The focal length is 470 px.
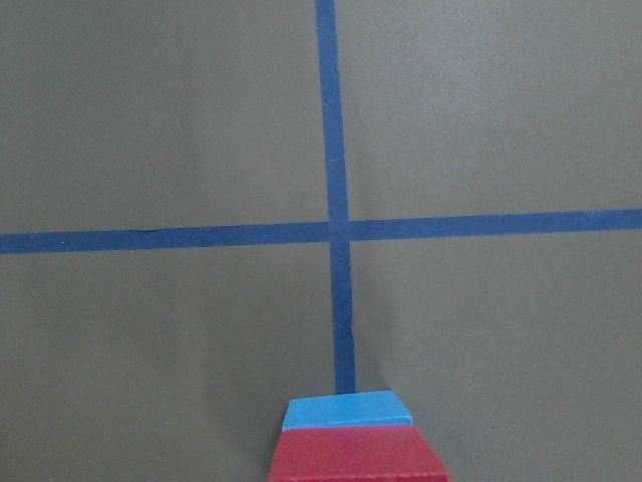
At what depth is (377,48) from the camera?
0.24m

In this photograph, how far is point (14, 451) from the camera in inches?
8.77

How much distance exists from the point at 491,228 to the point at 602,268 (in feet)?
0.19

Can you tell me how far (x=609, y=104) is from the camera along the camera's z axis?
23.2 cm

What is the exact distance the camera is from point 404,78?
23.5 cm

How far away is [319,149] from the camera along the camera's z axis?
0.765 feet

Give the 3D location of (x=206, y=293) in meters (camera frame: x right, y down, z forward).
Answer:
(-0.056, 0.025, 0.228)

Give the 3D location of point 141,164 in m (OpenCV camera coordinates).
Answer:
(-0.090, -0.040, 0.234)

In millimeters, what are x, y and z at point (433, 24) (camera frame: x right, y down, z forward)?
(58, -112, 238)

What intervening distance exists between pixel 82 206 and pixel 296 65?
0.422 feet

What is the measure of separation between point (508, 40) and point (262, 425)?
0.743 ft

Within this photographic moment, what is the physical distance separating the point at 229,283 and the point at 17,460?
0.433 feet

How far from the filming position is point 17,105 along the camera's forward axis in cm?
23.8

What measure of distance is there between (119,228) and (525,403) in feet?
0.70

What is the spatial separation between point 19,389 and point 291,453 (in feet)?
0.52

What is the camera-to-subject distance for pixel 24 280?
230 millimetres

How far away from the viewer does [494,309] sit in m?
0.23

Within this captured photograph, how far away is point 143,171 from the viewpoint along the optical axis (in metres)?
0.23
